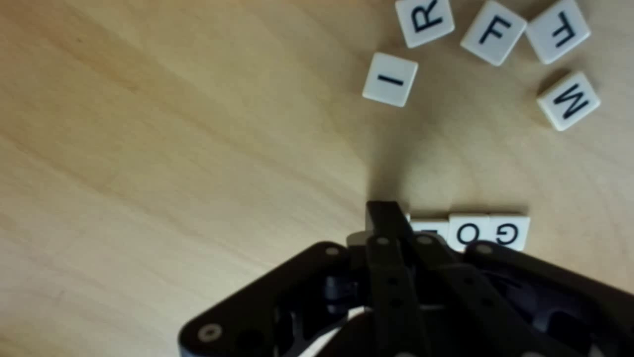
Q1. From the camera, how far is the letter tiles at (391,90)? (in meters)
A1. 0.151 m

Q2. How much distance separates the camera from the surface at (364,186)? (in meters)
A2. 0.171 m

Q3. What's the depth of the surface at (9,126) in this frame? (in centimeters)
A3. 16.5 cm

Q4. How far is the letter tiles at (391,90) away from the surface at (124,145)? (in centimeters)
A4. 12.2 cm

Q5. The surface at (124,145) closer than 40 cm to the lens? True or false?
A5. True

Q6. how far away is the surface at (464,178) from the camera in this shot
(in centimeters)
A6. 16.9 cm

